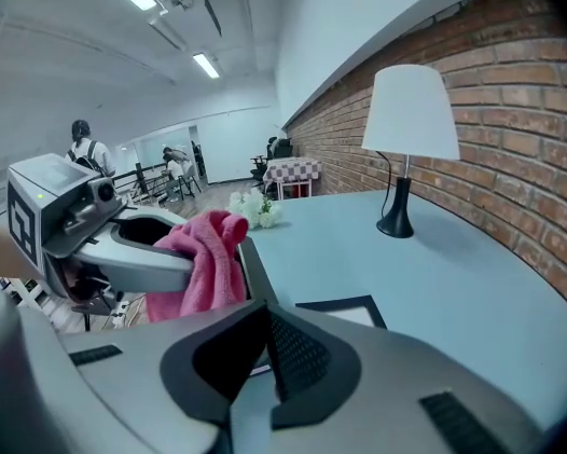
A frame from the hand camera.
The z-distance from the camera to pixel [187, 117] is 347.4 centimeters.
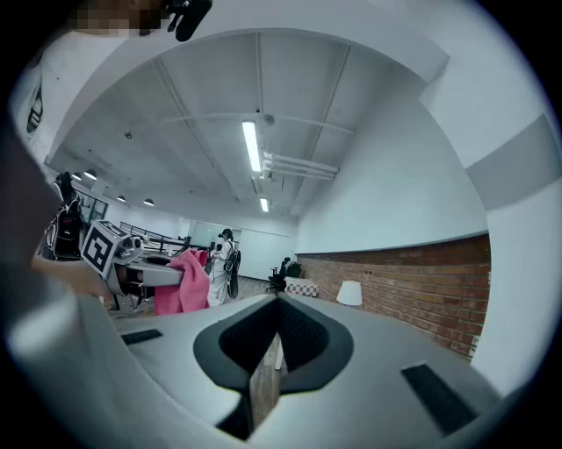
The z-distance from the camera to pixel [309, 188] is 333.9 centimeters.
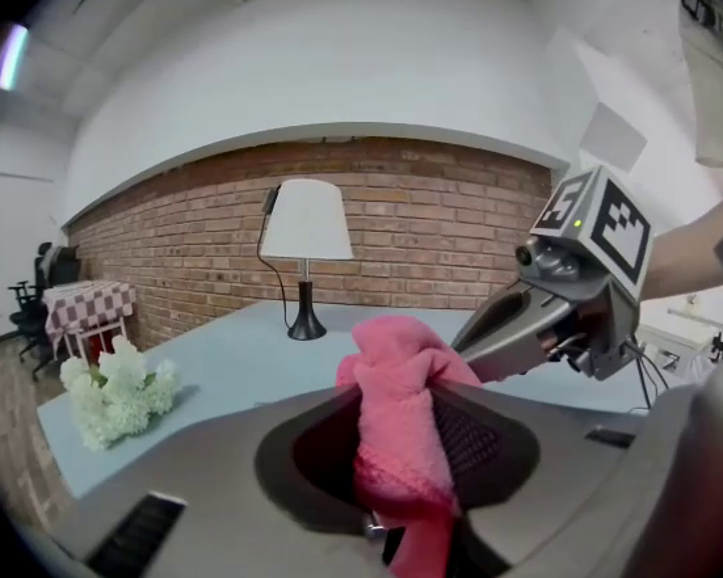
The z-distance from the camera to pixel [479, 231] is 68.0 centimeters.
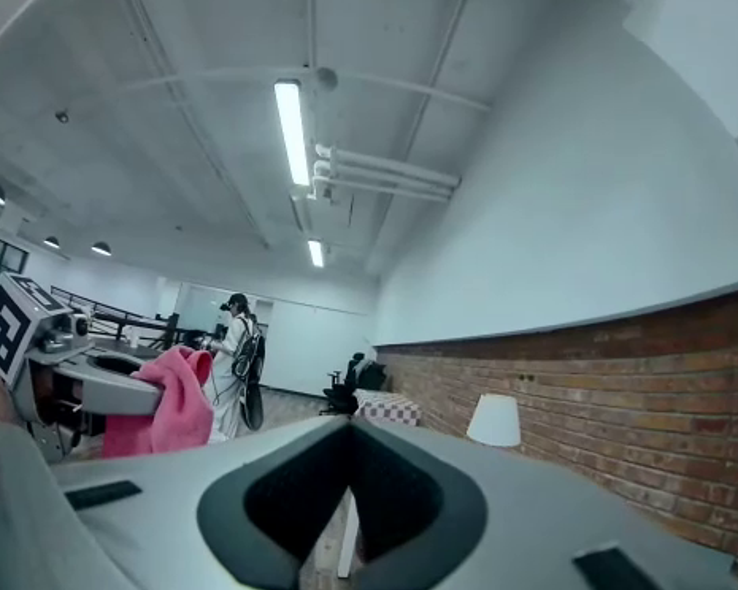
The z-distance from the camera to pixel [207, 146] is 226.7 centimeters.
